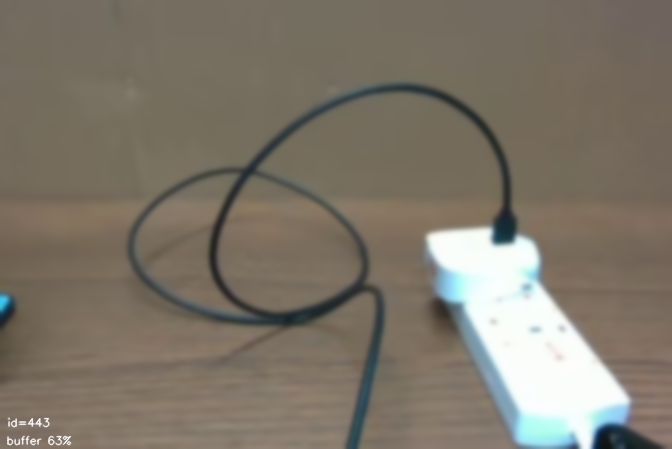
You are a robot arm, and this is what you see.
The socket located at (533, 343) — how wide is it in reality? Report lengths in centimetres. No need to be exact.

6cm.

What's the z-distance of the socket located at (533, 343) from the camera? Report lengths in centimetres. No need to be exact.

37cm.

